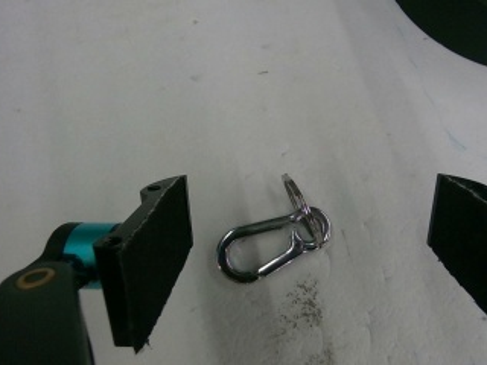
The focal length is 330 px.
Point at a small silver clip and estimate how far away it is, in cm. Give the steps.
Pixel: (308, 216)
Opposite edges: (233, 280), (308, 206)
Apparent span = √((308 − 233)² + (280 − 206)²) = 105 px
Actual span ≈ 4.3 cm
Depth = focal length × actual span / apparent span = 330 × 4.3 / 105 = 13.5 cm
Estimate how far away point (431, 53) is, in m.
0.169
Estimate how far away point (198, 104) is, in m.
0.155
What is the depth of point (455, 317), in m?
0.136
